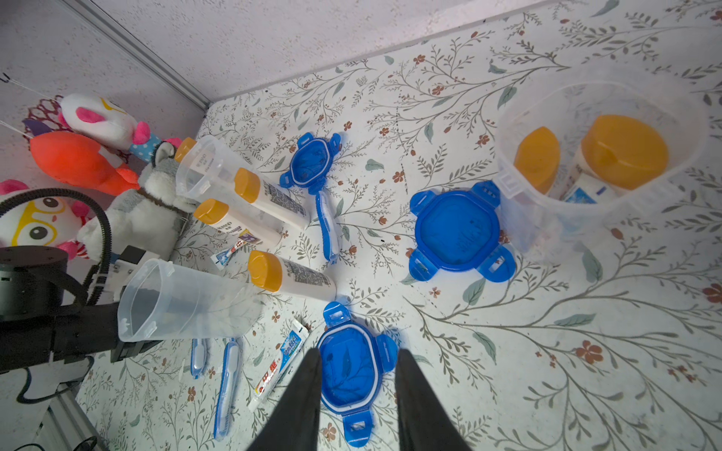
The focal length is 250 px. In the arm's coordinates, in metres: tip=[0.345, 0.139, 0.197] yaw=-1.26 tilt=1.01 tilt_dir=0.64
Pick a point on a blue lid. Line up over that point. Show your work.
Blue lid: at (349, 371)
Where the gripper would land: (449, 359)
Gap right in the picture ~ -0.108 m
Gap up in the picture ~ -0.013 m
Picture right, in the arm's axes = (cos(yaw), sin(yaw)) = (cos(-1.26), sin(-1.26)) = (0.306, -0.952)
Picture up, in the arm's axes = (-sin(yaw), cos(yaw)) = (0.952, 0.306)
Move = gap right * picture right + gap up * picture up = -0.108 * (0.306, -0.952) + (-0.013) * (0.952, 0.306) = (-0.045, 0.099) m
Target = tip + move = (0.345, 0.139) + (-0.045, 0.099) = (0.300, 0.238) m
Length of the move = sqrt((-0.045)**2 + 0.099**2) = 0.109 m
Lined up to begin with (within 0.02 m)? 0.109 >= 0.02, so no
